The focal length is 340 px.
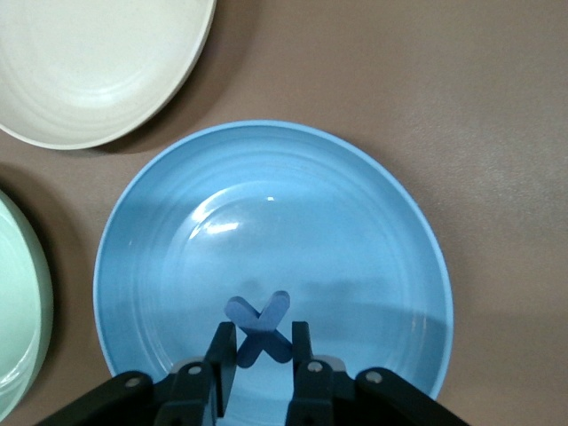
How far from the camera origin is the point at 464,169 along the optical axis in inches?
7.02

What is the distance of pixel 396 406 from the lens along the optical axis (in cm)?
9.5

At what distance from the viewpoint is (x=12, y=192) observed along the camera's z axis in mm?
249

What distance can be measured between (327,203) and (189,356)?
0.422ft

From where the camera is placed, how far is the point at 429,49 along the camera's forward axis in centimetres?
18.0

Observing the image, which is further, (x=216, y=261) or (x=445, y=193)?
(x=216, y=261)

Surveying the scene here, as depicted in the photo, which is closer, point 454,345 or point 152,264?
point 454,345

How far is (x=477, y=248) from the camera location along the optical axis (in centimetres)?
17.9

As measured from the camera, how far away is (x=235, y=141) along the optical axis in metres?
0.189

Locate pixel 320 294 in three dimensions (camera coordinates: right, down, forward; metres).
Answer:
(0.020, 0.045, 0.195)

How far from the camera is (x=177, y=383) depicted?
109 millimetres

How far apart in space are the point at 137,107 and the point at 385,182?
0.510 ft

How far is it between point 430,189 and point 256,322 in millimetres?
114

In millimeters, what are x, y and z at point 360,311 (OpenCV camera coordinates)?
(41, 54, 189)

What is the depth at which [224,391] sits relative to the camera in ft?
0.425

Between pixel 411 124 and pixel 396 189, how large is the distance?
0.045 meters

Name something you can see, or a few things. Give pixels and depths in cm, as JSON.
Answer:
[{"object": "blue X-shaped letter", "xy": [259, 327], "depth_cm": 14.5}]

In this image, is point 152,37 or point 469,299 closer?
point 469,299
